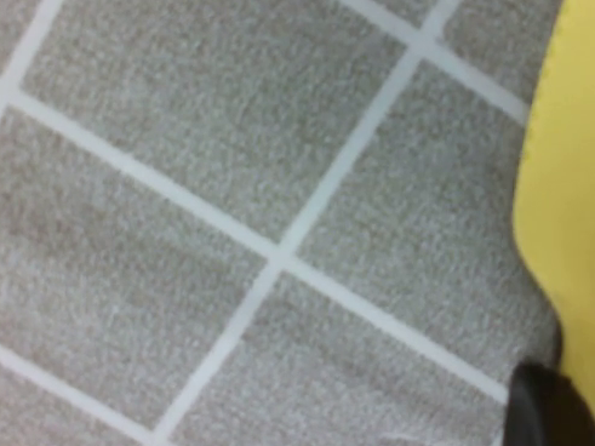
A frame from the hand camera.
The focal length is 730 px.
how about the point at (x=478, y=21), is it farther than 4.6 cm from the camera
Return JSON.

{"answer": true}

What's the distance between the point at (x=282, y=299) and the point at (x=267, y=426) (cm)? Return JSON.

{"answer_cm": 2}

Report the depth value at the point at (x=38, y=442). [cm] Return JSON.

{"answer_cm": 12}

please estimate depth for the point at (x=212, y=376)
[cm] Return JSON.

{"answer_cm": 12}

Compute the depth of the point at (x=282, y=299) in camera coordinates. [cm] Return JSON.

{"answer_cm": 12}

